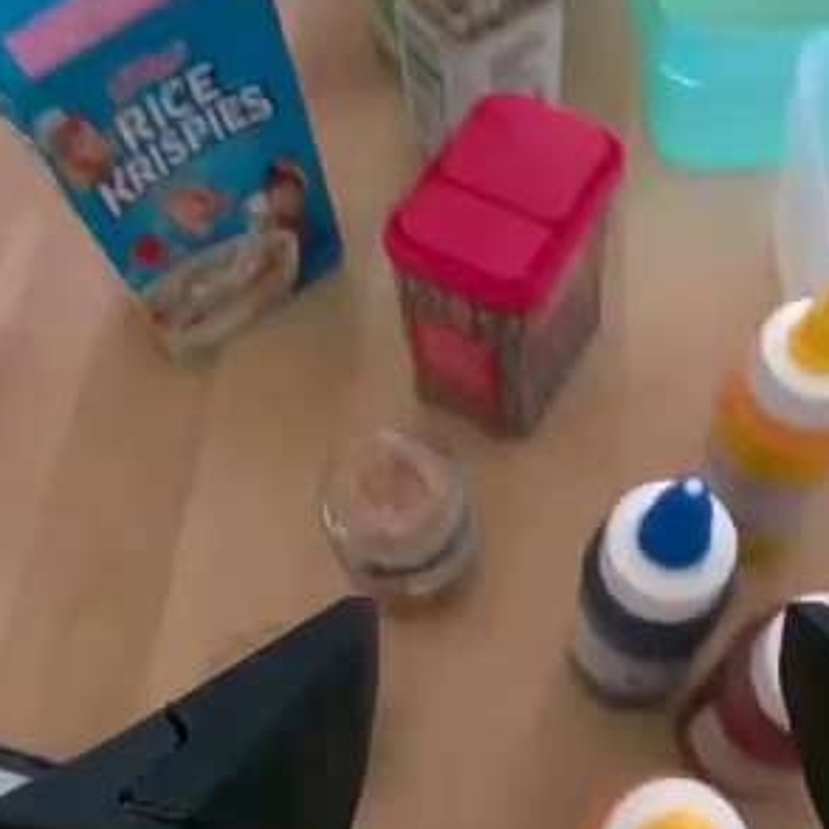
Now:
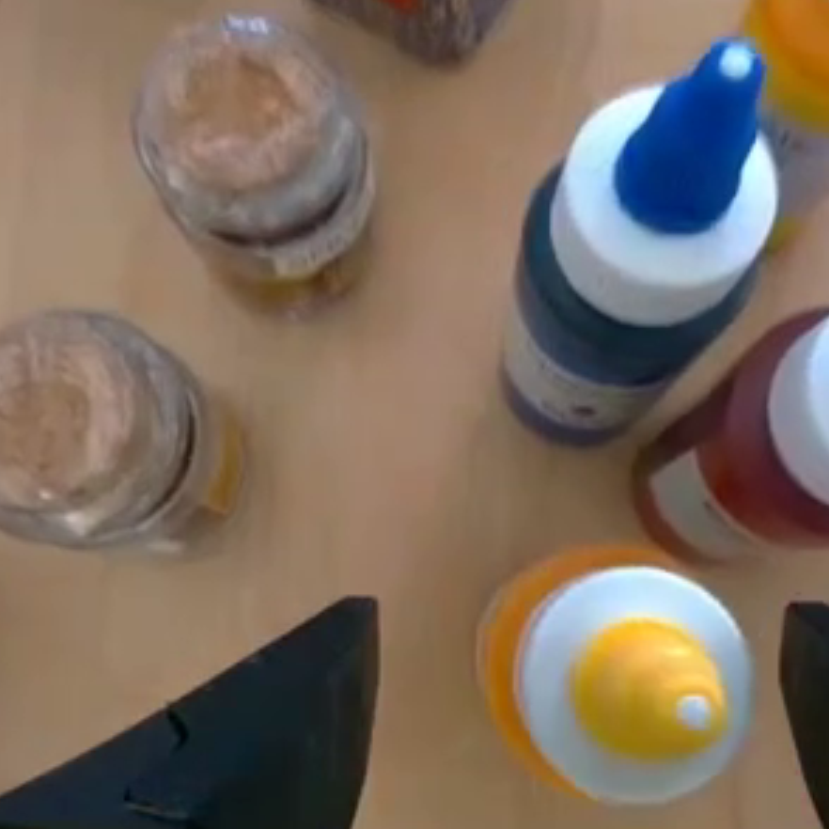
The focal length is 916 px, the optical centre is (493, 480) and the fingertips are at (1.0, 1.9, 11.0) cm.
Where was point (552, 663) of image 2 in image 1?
out of view
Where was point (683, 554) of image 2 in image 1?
[715, 785]
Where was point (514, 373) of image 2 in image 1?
[580, 655]
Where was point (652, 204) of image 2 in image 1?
[660, 553]
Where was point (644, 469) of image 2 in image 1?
[683, 721]
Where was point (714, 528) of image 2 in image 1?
[734, 763]
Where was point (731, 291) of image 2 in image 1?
[720, 598]
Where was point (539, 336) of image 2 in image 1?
[597, 632]
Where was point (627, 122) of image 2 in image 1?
[640, 506]
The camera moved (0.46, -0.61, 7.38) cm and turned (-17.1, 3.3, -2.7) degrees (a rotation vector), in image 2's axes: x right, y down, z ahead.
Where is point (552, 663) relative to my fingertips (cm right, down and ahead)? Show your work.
In image 1: out of view, so can't triangulate
Estimated depth ≈ 10.2 cm
Right of the camera = (x - centre x) · depth / focal length = (552 - 493) · 10.2 / 916 = 0.7 cm
Down from the camera = (y - centre y) · depth / focal length = (663 - 480) · 10.2 / 916 = 2.0 cm
From the fingertips = (right, down, depth) - fingertips = (0.7, 2.0, 10.2) - (1.0, 1.9, 11.0) = (-0.3, 0.1, -0.8) cm
Between the fingers? yes
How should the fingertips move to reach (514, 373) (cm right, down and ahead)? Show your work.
In image 1: (580, 655)
Lens distortion: small
Corrected for the turn = (580, 655) rotated by (17.1, -3.3, 2.7) degrees = (524, 382)
Shift in x = 524 - 514 = 10 px
Pixels from centre = 524 - 493 = 31 px
Depth = (focal length · move right - pixels from centre · move ahead) / shift = (916 · 0.46 - 31 · 7.38) / 10 = (421.36 - 228.78) / 10 = 192.58 / 10 = 19.3 cm
Right of the camera = (x - centre x) · depth / focal length = (514 - 493) · 19.3 / 916 = 0.4 cm
Down from the camera = (y - centre y) · depth / focal length = (373 - 480) · 19.3 / 916 = -2.3 cm
From the fingertips = (right, down, depth) - fingertips = (0.4, -2.3, 19.3) - (1.0, 1.9, 11.0) = (-0.6, -4.2, 8.3) cm
Between the fingers? no
